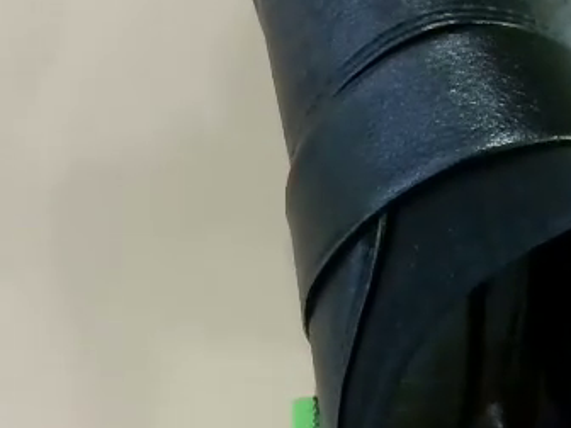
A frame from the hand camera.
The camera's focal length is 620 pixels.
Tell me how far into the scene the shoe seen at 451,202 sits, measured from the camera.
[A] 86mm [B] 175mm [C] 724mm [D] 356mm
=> A
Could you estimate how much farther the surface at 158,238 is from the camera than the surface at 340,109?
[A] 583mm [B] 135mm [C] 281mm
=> C
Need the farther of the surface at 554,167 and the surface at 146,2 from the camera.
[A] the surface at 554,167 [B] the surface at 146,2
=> B
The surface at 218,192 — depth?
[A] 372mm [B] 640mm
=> A
